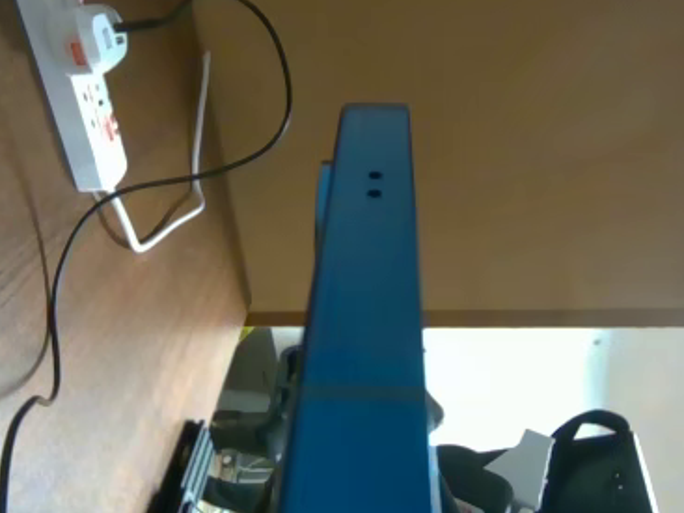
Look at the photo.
The actual distance between the spot at (x=82, y=153) and the spot at (x=267, y=122) is close to 42 cm.
From the look of it, the spot at (x=82, y=153) is 52 cm from the camera.
The camera's distance to the plain tan panel at (x=558, y=96) comes out to 83 cm.
In the comparison between the spot at (x=608, y=349) and the spot at (x=433, y=310), the closer to the camera is the spot at (x=433, y=310).
Relative to the camera, the spot at (x=261, y=125) sits at a depth of 91 cm.
The depth of the spot at (x=492, y=53) is 81 cm.
The camera sees the spot at (x=267, y=122) at a depth of 91 cm.
The estimated distance from the spot at (x=451, y=301) to the spot at (x=492, y=53) is 41 cm.
